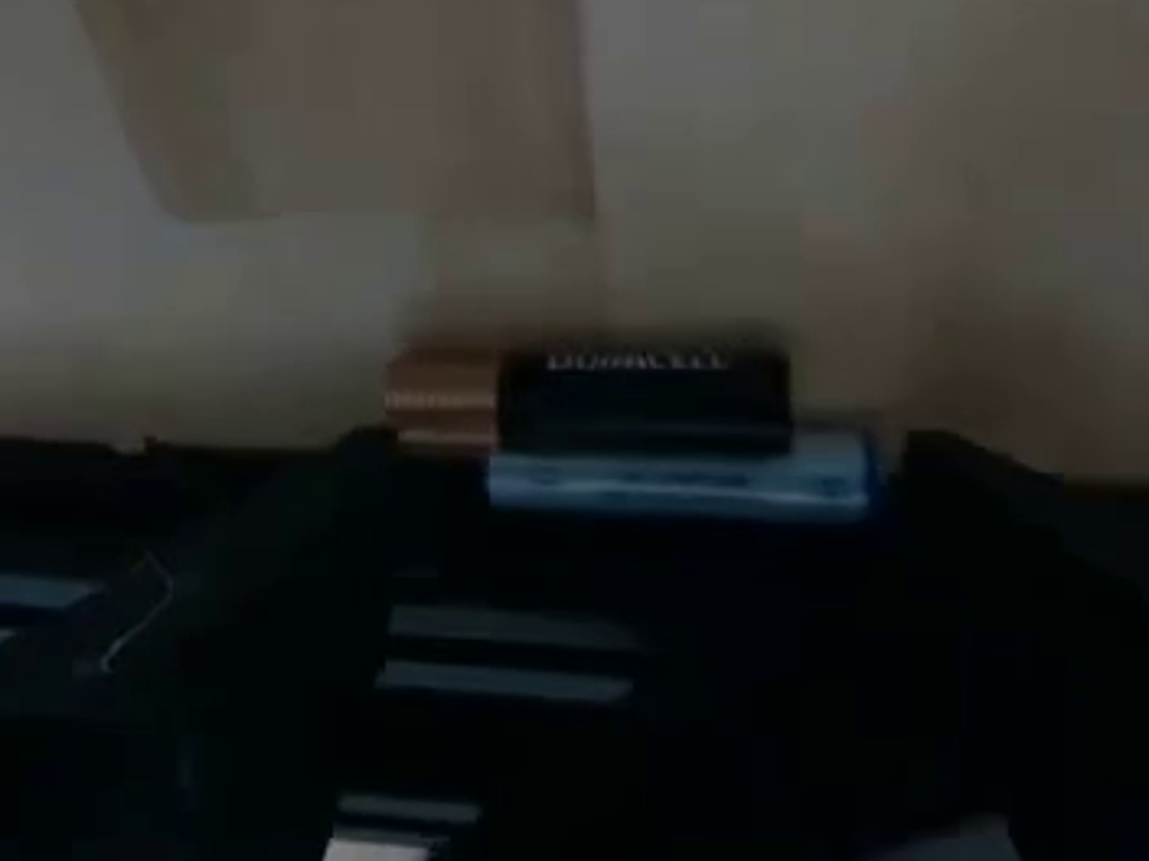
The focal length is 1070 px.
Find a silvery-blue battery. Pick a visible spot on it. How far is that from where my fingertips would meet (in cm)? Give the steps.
Where the fingertips would meet: pixel (654, 466), depth ≈ 10.9 cm
Silvery-blue battery: pixel (814, 487), depth ≈ 10.7 cm
Ahead = object depth - fingertip depth = 10.7 - 10.9 = -0.2 cm
Right of the fingertips ≈ 1.6 cm
Down from the fingertips ≈ 0.2 cm
Straight-line distance = sqrt(ahead^2 + right^2 + down^2) = sqrt((-0.2)^2 + 1.6^2 + 0.2^2) = 1.6 cm
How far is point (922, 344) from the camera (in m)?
0.107
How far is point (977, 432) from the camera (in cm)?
11.3
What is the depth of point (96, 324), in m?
0.125
